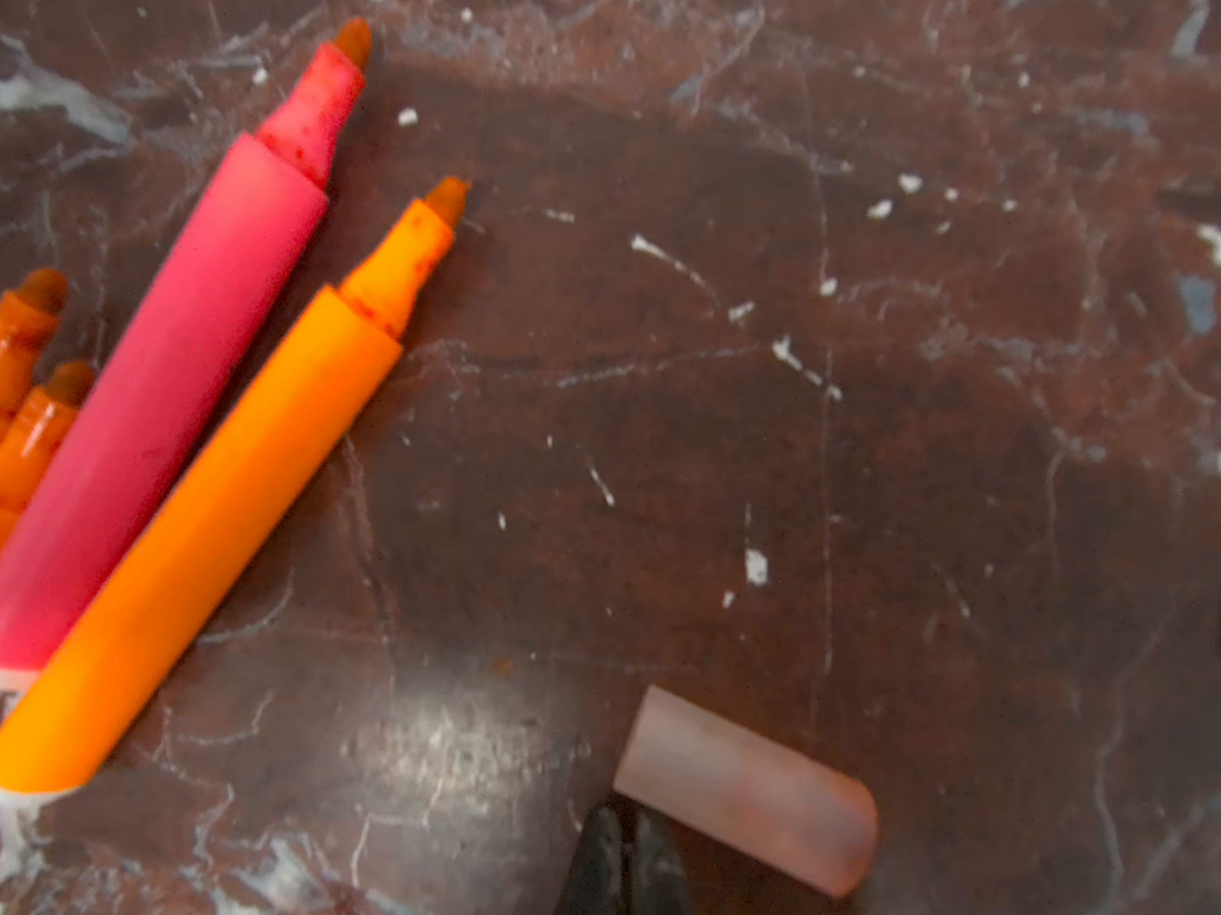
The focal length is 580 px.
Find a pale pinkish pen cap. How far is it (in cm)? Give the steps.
Location: (702, 768)
Edges: (630, 734), (873, 852)
Apparent size = √((873 - 630)² + (852 - 734)²) = 270 px
Physical size ≈ 4.1 cm
Depth = focal length × physical size / apparent size = 580 × 4.1 / 270 = 8.8 cm
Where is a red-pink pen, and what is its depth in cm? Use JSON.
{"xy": [260, 208], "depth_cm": 9.6}
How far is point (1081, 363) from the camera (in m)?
0.093
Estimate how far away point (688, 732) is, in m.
0.092
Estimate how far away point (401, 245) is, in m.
0.095
